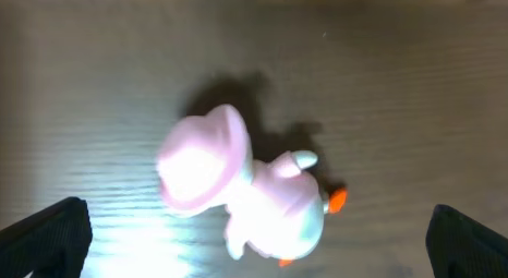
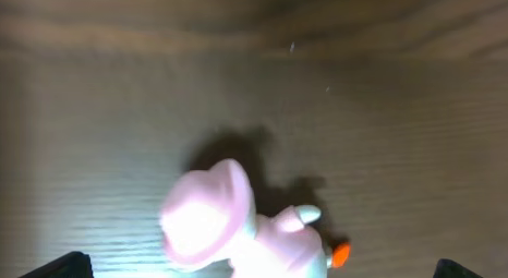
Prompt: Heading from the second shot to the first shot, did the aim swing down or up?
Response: Down

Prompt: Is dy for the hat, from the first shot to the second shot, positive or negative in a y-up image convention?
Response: Negative

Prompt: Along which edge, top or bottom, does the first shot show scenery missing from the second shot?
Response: Bottom

